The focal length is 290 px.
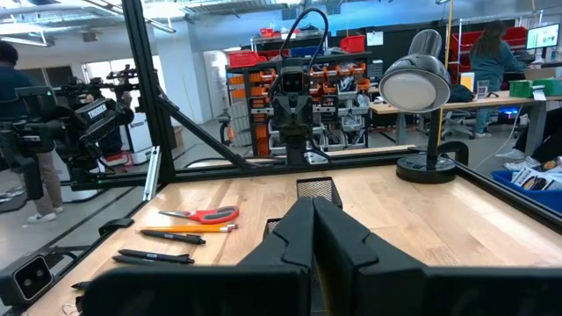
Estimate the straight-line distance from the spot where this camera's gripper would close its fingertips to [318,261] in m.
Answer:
0.024

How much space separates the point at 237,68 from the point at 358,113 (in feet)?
3.727

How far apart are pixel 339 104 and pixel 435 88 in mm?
1785

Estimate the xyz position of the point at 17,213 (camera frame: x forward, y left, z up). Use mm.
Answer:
(2874, 2712, -554)

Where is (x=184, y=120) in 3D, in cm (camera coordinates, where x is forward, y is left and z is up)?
(73.9, 25.5, 10.1)

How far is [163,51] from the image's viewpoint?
466.4cm

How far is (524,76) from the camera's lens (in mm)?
2551

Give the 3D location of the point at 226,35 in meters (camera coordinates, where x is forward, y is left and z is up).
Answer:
(4.729, 0.948, 2.070)

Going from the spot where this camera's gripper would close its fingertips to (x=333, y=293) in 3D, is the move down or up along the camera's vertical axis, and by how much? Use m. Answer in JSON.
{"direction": "down", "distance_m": 0.017}

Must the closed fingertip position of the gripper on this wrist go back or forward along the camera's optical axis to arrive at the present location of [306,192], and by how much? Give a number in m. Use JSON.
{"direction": "forward", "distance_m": 0.314}

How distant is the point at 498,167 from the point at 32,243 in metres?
3.989

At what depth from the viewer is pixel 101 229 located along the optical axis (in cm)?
54.3

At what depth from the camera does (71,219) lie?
2.617m

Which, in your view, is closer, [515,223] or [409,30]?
[515,223]

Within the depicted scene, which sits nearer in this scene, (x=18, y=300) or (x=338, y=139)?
(x=18, y=300)

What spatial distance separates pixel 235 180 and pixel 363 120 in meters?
1.775

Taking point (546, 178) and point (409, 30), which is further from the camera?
point (409, 30)

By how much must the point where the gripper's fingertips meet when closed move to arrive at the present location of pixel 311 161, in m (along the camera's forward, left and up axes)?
(0.658, -0.066, 0.012)

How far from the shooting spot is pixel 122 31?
443.1 cm

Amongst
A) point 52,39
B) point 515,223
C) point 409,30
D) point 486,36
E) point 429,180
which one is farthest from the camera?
point 52,39

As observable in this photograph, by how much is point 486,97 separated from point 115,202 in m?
3.633

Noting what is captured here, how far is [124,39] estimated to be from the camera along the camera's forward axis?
4.452m

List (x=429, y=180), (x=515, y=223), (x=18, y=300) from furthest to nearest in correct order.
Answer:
(x=429, y=180)
(x=515, y=223)
(x=18, y=300)

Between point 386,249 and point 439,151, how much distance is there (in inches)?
28.88

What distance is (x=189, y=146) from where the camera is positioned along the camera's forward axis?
151.37 inches

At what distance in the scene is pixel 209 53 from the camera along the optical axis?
15.936 feet

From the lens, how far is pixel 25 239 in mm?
2337
